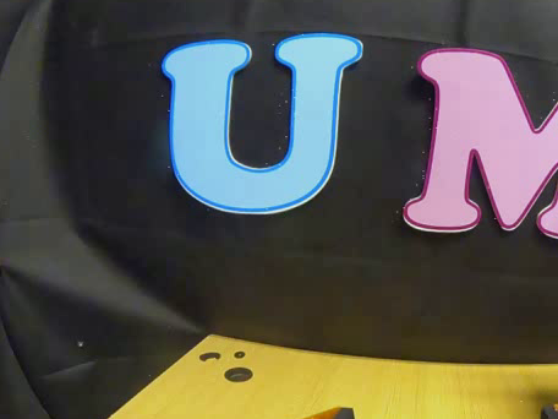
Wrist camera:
<question>Report the depth difference of the spot at [121, 181] with respect to the spot at [505, 256].</question>
<answer>7.7 in</answer>
<question>what depth is the spot at [207, 208] at</question>
<answer>26.7 in</answer>
<question>Using depth, how far is the spot at [207, 208] from the spot at [532, 154]?</question>
<answer>21.0 in</answer>
<question>Along the viewing direction, how far away is the spot at [532, 154]?</question>
<answer>18.7 in</answer>
<question>Need the closer of the spot at [342, 101] and the spot at [164, 234] to the camera.</question>
<answer>the spot at [342, 101]</answer>
<question>How far is the spot at [302, 134] located from the spot at [164, 234]?</question>
<answer>13.3 in</answer>
<question>Where along the depth axis is the spot at [302, 134], counting from the camera?</question>
<answer>23.0 in</answer>
<question>How far off is the spot at [121, 181] from the spot at [505, 256]?</question>
<answer>27.8 in</answer>
